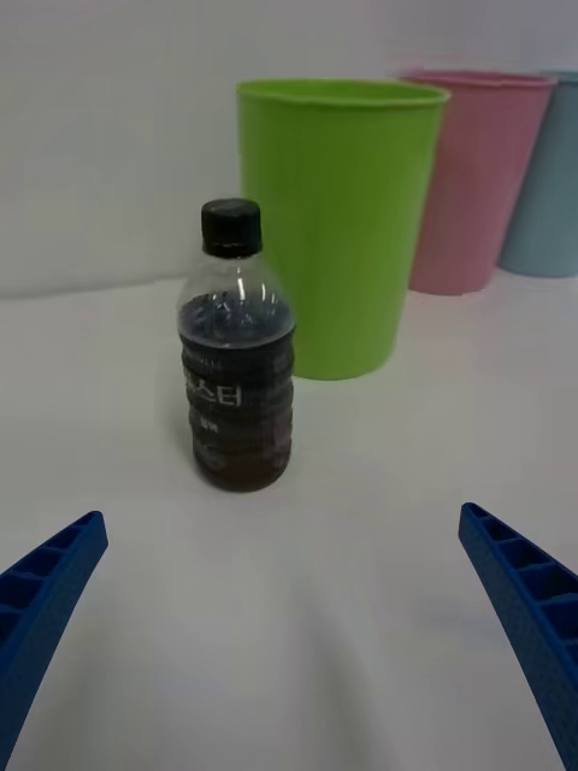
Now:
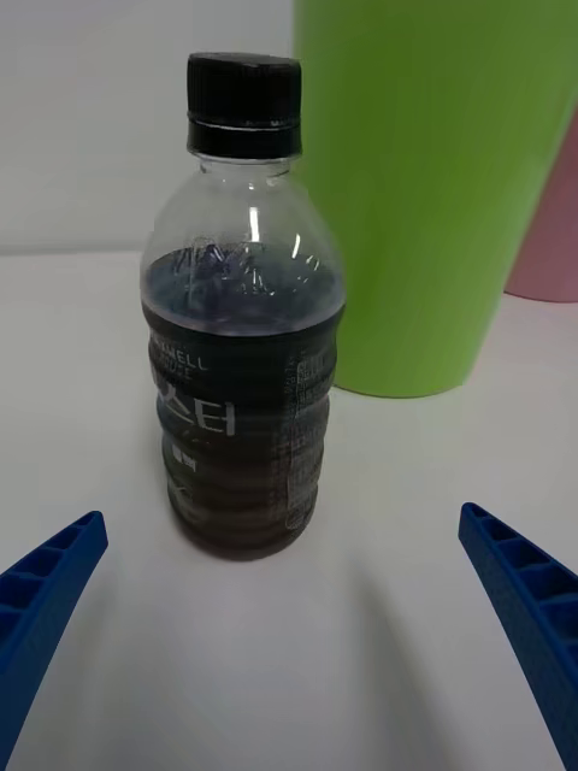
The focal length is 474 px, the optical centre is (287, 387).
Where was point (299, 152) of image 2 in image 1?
[261, 248]
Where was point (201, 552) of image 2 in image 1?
[221, 488]
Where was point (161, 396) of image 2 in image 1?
[193, 388]
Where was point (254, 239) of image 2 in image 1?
[242, 294]
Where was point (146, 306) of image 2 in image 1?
[184, 337]
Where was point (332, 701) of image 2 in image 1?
[314, 551]
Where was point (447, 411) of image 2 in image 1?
[375, 384]
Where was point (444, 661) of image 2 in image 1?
[377, 525]
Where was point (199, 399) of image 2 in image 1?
[220, 386]
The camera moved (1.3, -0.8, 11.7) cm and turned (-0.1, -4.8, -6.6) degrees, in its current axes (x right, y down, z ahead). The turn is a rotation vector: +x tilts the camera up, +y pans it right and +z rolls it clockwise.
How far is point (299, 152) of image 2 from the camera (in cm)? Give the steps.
Same point in image 1: (261, 248)
Lens distortion: small
Without the rotation = (261, 248) rotated by (0.1, 4.8, 6.6) degrees = (317, 247)
Shift in y = 247 - 152 = 95 px
Pixels from centre = 247 - 387 = -140 px
Depth = (focal length * move down - pixels from centre * move ahead) / shift = (474 * (-0.8) - (-140) * 11.7) / 95 = (-379.2 - (-1638)) / 95 = 1258.8 / 95 = 13.3 cm
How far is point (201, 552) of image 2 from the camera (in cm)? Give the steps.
Same point in image 1: (221, 488)
Lens distortion: small
Without the rotation = (221, 488) rotated by (0.1, 4.8, 6.6) degrees = (250, 480)
Shift in y = 480 - 552 = -72 px
Pixels from centre = 480 - 387 = 93 px
Depth = (focal length * move down - pixels from centre * move ahead) / shift = (474 * (-0.8) - 93 * 11.7) / (-72) = (-379.2 - 1088.1) / (-72) = -1467.3 / (-72) = 20.4 cm
